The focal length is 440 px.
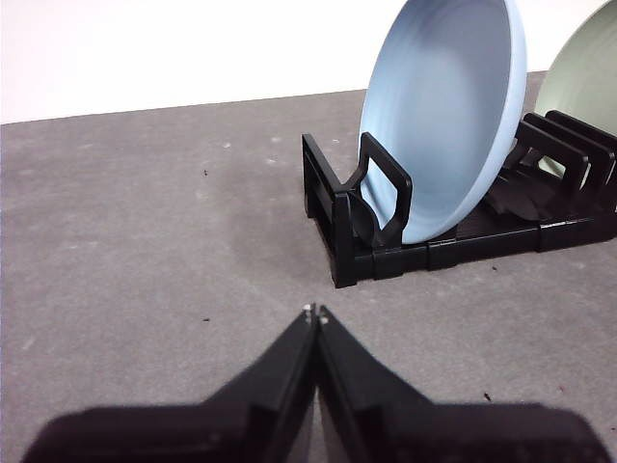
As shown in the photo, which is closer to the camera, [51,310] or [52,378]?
[52,378]

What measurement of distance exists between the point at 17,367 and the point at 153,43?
1.802 feet

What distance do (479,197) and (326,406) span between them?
0.668ft

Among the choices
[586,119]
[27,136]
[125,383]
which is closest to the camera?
[125,383]

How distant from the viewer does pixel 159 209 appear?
1.410 ft

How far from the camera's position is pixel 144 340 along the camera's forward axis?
0.285 metres

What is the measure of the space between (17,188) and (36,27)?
29.7cm

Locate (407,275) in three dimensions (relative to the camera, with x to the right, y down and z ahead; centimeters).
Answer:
(6.9, 3.3, 33.1)

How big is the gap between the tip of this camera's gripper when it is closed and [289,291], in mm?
190

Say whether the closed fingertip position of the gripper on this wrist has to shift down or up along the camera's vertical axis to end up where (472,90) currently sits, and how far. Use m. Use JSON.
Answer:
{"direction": "up", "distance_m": 0.126}

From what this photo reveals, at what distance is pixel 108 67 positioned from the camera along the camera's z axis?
0.673m

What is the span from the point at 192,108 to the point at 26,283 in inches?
17.19

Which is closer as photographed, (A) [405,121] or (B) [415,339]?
(B) [415,339]

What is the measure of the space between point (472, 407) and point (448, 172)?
27.8 cm

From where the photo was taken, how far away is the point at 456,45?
32.8 centimetres

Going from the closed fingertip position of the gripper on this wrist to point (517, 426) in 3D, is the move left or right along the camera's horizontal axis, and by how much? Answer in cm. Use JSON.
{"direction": "right", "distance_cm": 2.5}

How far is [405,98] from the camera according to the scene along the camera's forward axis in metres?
0.386

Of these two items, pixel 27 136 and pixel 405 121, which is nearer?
pixel 405 121

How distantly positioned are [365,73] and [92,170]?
0.473 m

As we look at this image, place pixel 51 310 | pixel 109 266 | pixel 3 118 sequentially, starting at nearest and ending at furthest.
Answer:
pixel 51 310, pixel 109 266, pixel 3 118

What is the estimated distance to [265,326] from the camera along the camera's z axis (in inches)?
11.50

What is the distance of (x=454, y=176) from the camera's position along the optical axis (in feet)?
1.012

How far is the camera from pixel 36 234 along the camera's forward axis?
398mm

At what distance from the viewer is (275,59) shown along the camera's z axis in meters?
0.719

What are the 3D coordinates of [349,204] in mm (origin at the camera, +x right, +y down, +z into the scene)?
(22, -19, 291)

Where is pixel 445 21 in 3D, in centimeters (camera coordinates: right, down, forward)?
(9.9, -16.0, 33.5)

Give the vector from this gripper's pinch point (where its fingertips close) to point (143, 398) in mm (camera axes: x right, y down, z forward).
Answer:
(-97, 67, 116)
